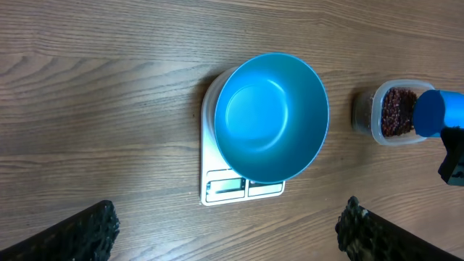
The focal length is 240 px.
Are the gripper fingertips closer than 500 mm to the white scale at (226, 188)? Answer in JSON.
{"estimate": true}
